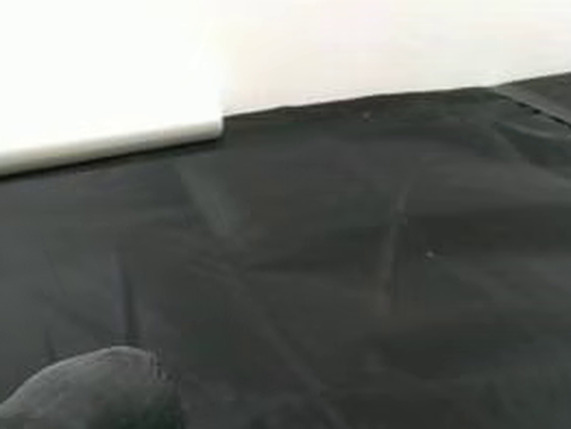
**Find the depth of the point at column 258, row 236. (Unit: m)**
0.40 meters

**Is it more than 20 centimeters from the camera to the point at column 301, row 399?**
yes

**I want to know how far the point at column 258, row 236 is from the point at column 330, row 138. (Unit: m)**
0.14 meters

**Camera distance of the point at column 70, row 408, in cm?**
8 centimeters

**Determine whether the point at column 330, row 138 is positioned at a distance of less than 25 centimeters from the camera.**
no

